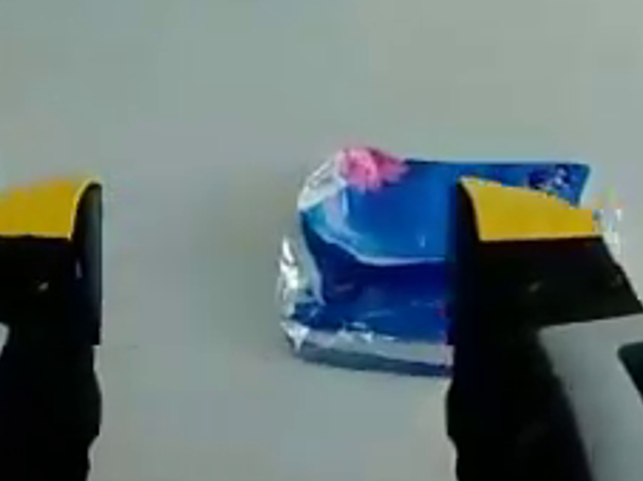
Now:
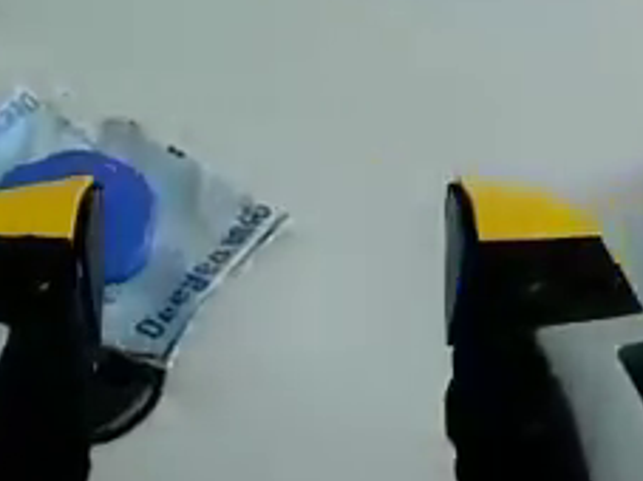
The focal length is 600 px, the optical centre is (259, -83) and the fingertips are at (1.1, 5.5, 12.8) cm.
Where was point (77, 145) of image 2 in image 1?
out of view
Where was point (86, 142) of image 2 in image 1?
out of view
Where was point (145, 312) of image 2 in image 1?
out of view
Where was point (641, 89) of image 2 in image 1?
[334, 95]
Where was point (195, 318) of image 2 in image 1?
out of view
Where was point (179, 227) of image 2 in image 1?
out of view
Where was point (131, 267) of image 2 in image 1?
out of view
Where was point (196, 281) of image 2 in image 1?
out of view
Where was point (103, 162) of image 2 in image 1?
out of view
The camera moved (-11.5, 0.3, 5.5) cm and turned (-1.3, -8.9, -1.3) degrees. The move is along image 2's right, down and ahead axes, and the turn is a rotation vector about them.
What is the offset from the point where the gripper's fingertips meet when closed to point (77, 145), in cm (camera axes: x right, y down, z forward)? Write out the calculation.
Match in image 1: out of view, so can't triangulate
Depth ≈ 32.9 cm
Right of the camera ≈ -10.9 cm
Down from the camera ≈ 13.7 cm
Offset = (right, down, depth) − fingertips = (-10.9, 13.7, 32.9) − (1.1, 5.5, 12.8) = (-12.0, 8.2, 20.1) cm
Would closing now pinch that exact spot? no
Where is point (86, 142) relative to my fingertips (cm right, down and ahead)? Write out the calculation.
Match in image 1: out of view, so can't triangulate
Depth ≈ 33.0 cm
Right of the camera ≈ -10.4 cm
Down from the camera ≈ 13.5 cm
Offset = (right, down, depth) − fingertips = (-10.4, 13.5, 33.0) − (1.1, 5.5, 12.8) = (-11.5, 8.0, 20.2) cm
Would closing now pinch that exact spot? no
